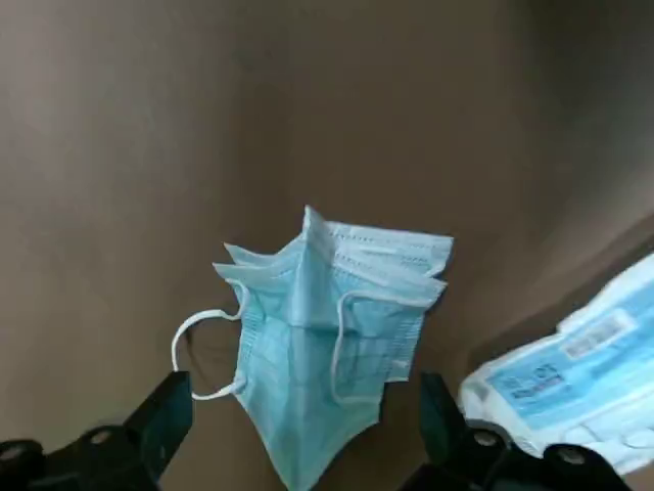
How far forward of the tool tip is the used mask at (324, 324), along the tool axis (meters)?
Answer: approx. 0.039m
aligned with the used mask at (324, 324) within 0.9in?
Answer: yes
